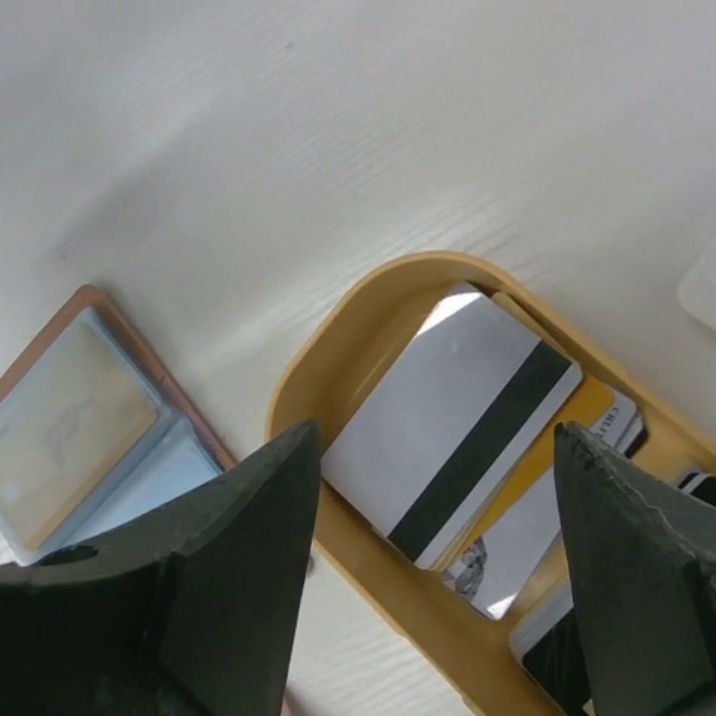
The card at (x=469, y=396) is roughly 0.054 meters across.
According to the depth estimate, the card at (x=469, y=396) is 0.219 meters from the camera.
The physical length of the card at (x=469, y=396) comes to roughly 0.086 meters.
